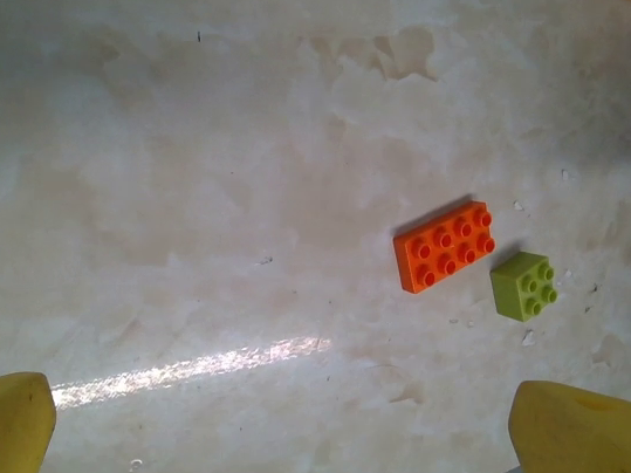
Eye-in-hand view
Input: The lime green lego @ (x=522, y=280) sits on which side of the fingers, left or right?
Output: right
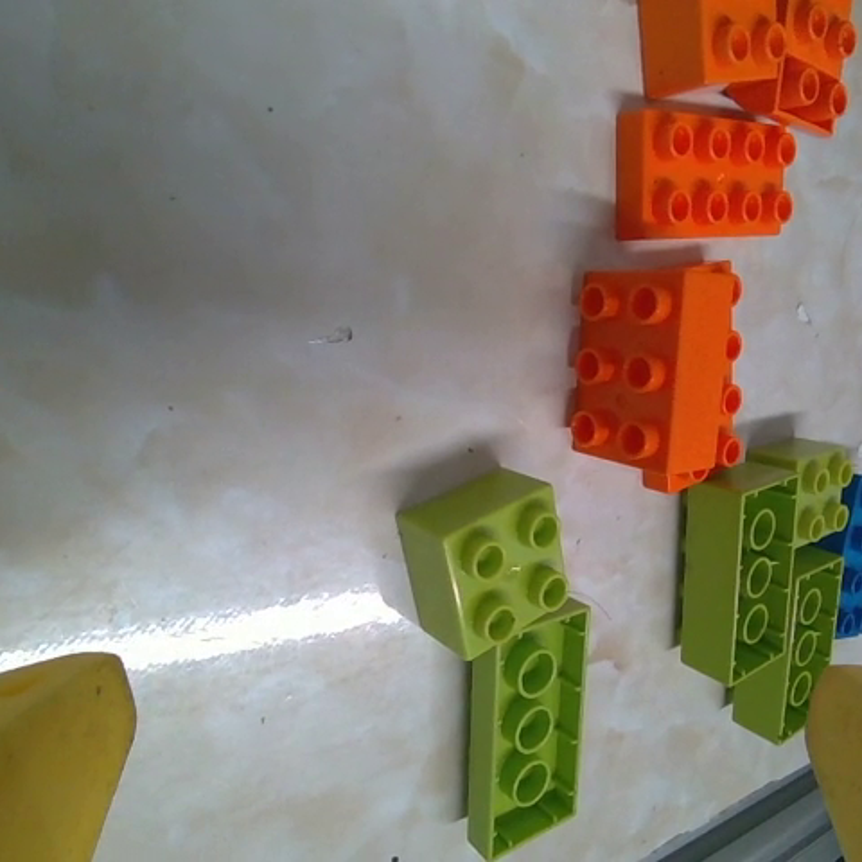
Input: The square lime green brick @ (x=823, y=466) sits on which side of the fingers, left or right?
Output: right
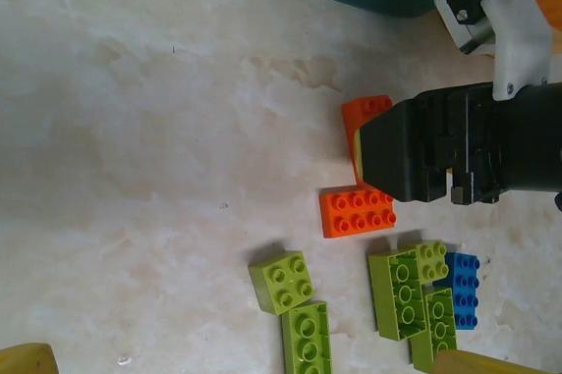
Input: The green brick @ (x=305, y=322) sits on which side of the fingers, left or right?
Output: right
